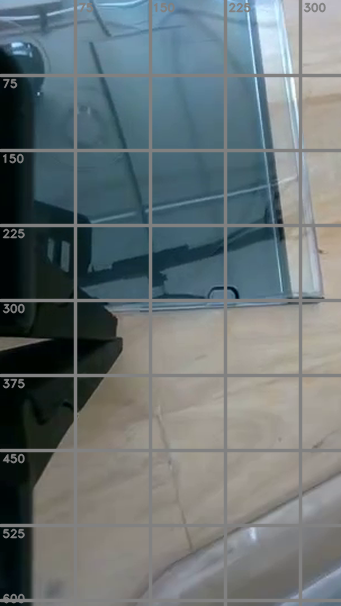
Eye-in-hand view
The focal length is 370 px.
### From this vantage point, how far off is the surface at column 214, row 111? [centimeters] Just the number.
13.1

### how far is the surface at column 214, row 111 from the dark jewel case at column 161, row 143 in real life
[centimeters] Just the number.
2.4

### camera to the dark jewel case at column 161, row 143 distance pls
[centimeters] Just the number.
12.7

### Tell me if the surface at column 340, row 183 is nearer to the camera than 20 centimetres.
Yes.

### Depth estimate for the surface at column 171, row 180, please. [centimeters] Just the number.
12.6

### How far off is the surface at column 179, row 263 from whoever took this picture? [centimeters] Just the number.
12.2

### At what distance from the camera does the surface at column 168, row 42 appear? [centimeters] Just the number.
13.2

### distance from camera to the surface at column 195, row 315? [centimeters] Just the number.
12.0

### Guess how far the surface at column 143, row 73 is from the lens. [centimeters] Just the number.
12.9

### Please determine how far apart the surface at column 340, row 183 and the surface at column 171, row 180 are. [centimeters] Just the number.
6.2

